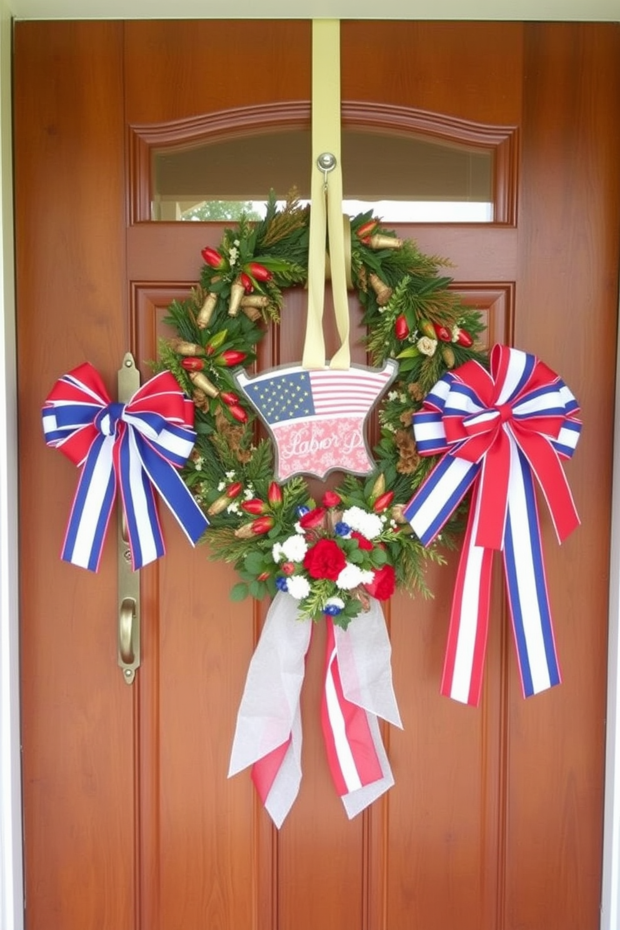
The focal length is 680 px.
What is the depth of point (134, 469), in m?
1.122
